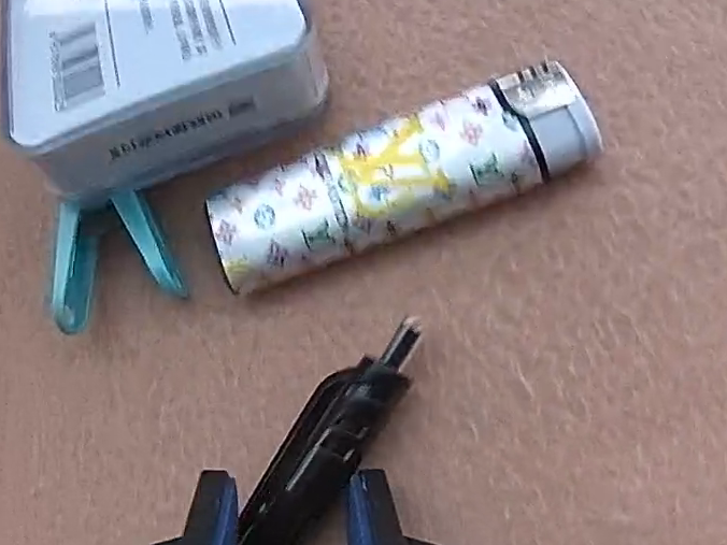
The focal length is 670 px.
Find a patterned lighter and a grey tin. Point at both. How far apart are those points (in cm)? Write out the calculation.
Patterned lighter: pixel (404, 187), depth: about 12.7 cm
Grey tin: pixel (158, 37), depth: about 12.8 cm
Gap across the image: about 6.0 cm
Depth gap = 12.8 - 12.7 = 0.1 cm
Total distance = sqrt(gap across the image^2 + depth gap^2) = sqrt(6.0^2 + 0.1^2) = 6.0 cm
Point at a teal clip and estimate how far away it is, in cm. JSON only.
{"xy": [72, 267], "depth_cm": 14.6}
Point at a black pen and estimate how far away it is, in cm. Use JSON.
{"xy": [340, 424], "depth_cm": 12.4}
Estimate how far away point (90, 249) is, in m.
0.15
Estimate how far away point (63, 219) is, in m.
0.15
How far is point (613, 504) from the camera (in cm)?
11.3
